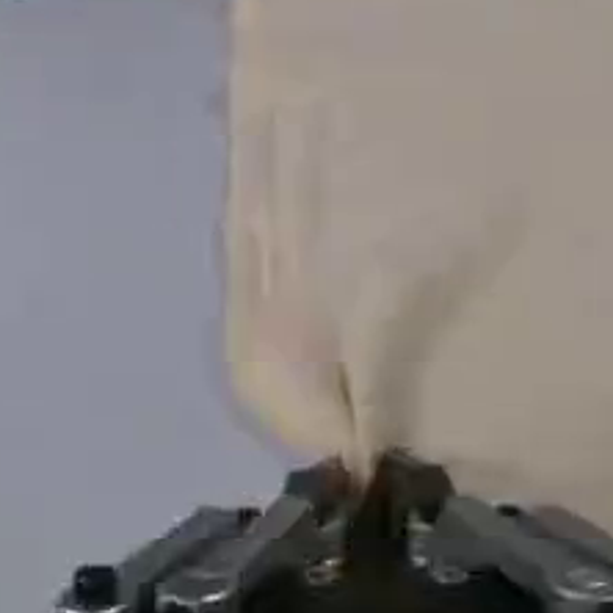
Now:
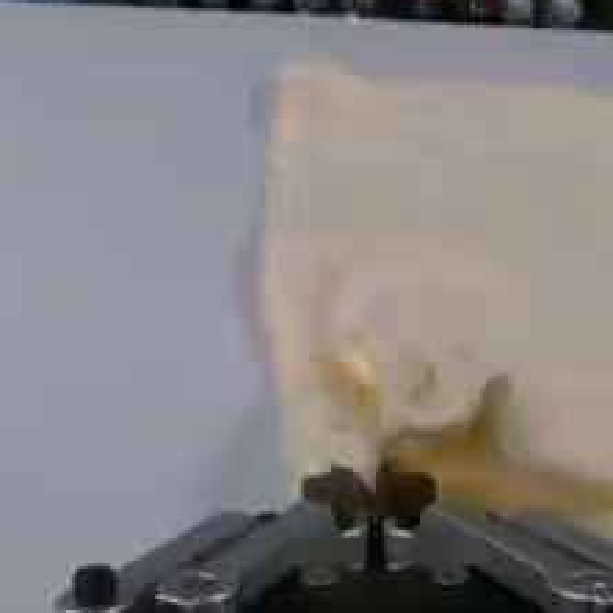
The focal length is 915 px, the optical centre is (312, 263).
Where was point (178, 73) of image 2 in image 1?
[143, 28]
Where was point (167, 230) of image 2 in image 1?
[149, 148]
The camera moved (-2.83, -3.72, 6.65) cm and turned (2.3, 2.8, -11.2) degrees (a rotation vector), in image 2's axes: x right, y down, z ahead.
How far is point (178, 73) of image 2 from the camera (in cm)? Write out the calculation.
In image 1: (143, 28)
Lens distortion: small
Without the rotation = (143, 28) rotated by (-2.3, -2.8, 11.2) degrees = (144, 32)
Shift in y = 32 − 73 = -41 px
Pixels from centre = 32 − 263 = -231 px
Depth = (focal length × move down − pixels from centre × move ahead) ÷ shift = (915 × (-3.72) − (-231) × 6.65) ÷ (-41) = (-3403.8 − (-1536.15)) ÷ (-41) = -1867.65 ÷ (-41) = 45.6 cm
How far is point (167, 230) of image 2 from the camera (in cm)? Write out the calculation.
In image 1: (149, 148)
Lens distortion: small
Without the rotation = (149, 148) rotated by (-2.3, -2.8, 11.2) degrees = (126, 150)
Shift in y = 150 − 230 = -80 px
Pixels from centre = 150 − 263 = -113 px
Depth = (focal length × move down − pixels from centre × move ahead) ÷ shift = (915 × (-3.72) − (-113) × 6.65) ÷ (-80) = (-3403.8 − (-751.45)) ÷ (-80) = -2652.35 ÷ (-80) = 33.2 cm
